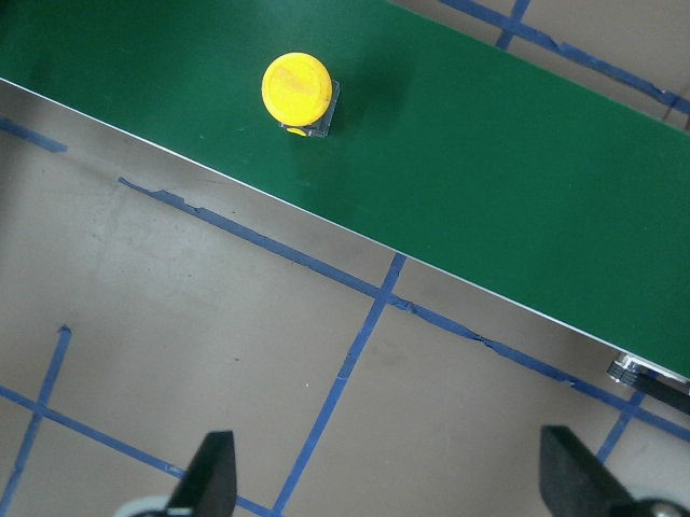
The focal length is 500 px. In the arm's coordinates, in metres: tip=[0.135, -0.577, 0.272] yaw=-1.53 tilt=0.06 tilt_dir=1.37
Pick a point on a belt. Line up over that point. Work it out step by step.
Belt: at (431, 205)
Where the gripper would land: (379, 293)
Error right in the image ≈ 0.037 m
Error up in the image ≈ 0.076 m
Image right, in the arm's axes = (cos(yaw), sin(yaw)) = (cos(-1.53), sin(-1.53)) = (0.041, -0.999)
Image up, in the arm's axes = (-sin(yaw), cos(yaw)) = (0.999, 0.041)
Move = error right × image right + error up × image up = 0.037 × (0.041, -0.999) + 0.076 × (0.999, 0.041) = (0.077, -0.034) m
Target = tip + move = (0.135, -0.577) + (0.077, -0.034) = (0.212, -0.611) m
Distance to move = √(0.077² + (-0.034)²) = 0.084 m
Lined up before the move (within 0.02 m)? 0.084 ≥ 0.02, so no
